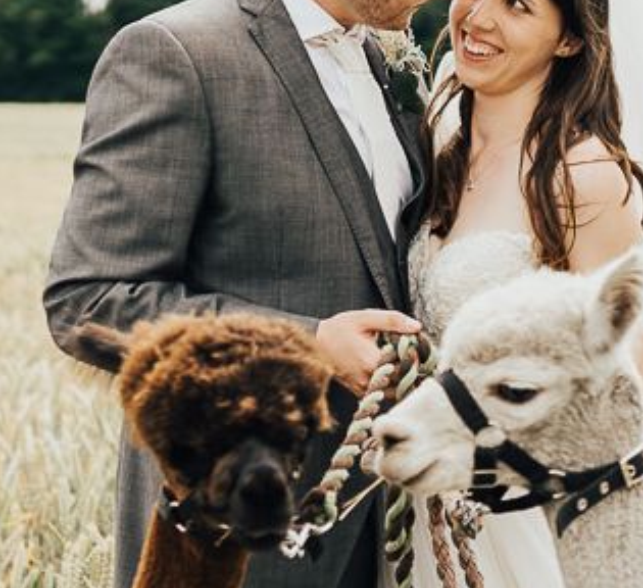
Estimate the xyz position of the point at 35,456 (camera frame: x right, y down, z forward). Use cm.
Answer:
(-101, 57, 465)

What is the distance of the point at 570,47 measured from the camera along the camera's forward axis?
3.06 metres

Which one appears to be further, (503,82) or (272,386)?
(503,82)

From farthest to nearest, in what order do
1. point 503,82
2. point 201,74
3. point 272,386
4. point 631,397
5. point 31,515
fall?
point 31,515, point 503,82, point 201,74, point 631,397, point 272,386

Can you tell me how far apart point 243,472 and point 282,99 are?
3.89ft

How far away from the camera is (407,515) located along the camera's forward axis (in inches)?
96.2

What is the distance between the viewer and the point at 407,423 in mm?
2048

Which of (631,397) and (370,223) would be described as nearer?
(631,397)

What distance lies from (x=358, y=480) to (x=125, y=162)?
0.81 meters

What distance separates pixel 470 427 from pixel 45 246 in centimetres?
1038

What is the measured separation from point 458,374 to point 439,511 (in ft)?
1.78

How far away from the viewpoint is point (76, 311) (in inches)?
94.8

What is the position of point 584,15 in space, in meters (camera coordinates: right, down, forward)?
(0.58, -0.62, 3.00)

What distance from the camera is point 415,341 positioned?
227 cm

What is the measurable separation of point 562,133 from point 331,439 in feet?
2.90

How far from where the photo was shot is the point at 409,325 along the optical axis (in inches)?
90.5

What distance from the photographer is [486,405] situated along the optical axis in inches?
83.1

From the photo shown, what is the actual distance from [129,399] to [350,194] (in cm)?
105

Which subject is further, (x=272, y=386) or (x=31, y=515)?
(x=31, y=515)

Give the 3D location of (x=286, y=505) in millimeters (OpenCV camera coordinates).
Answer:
(-42, 253, 1602)

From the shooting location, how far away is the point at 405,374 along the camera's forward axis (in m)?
2.30

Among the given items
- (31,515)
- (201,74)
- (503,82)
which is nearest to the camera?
(201,74)

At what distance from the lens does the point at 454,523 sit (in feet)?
8.01
